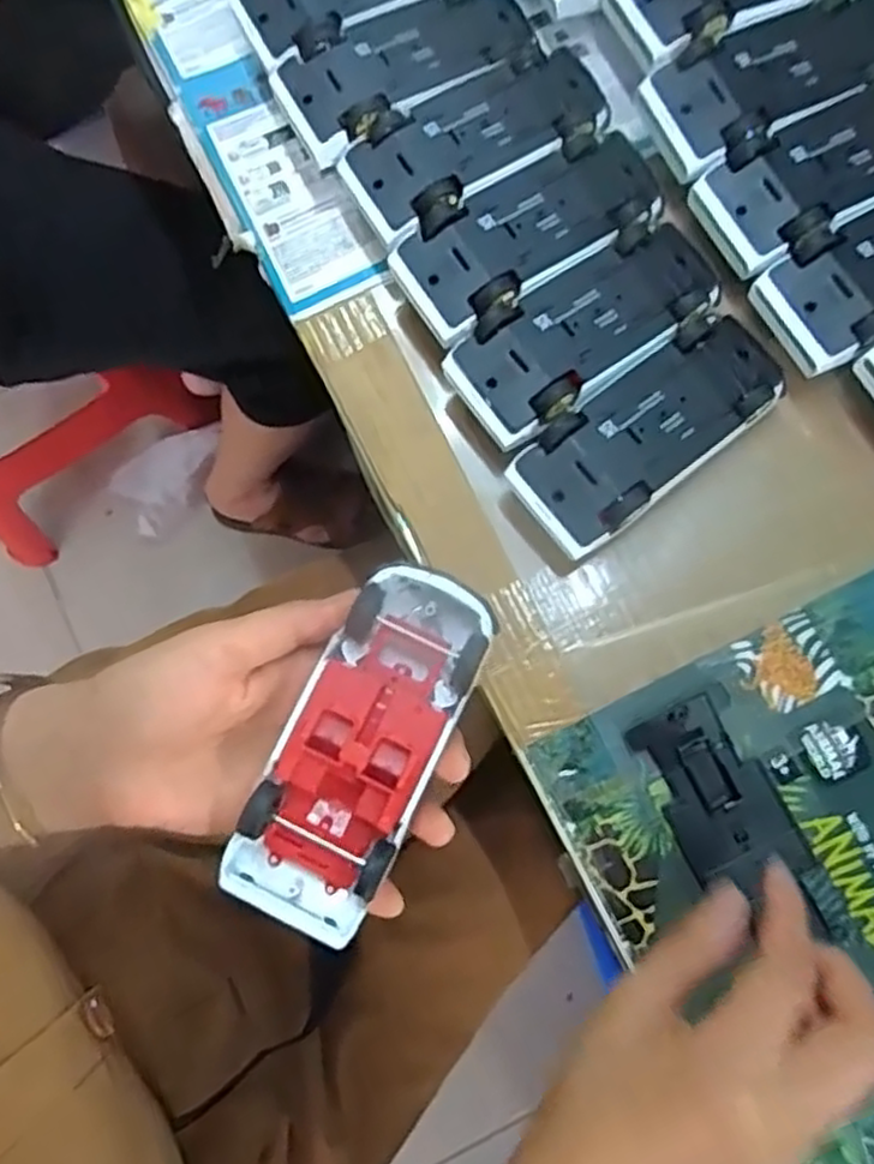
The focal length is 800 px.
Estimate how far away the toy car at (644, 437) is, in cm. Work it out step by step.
Edges: (535, 520), (756, 339)
True size ~ 12.9 cm
Apparent size = sqrt((756 - 535)**2 + (520 - 339)**2) = 286 px
Distance = focal length * true size / apparent size = 800 * 12.9 / 286 = 36.1 cm
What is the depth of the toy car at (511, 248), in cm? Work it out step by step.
Edges: (409, 301), (641, 159)
True size ~ 12.9 cm
Apparent size = sqrt((641 - 409)**2 + (301 - 159)**2) = 272 px
Distance = focal length * true size / apparent size = 800 * 12.9 / 272 = 37.9 cm
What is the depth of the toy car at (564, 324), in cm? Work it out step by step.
Edges: (469, 411), (697, 250)
True size ~ 12.9 cm
Apparent size = sqrt((697 - 469)**2 + (411 - 250)**2) = 279 px
Distance = focal length * true size / apparent size = 800 * 12.9 / 279 = 37.0 cm
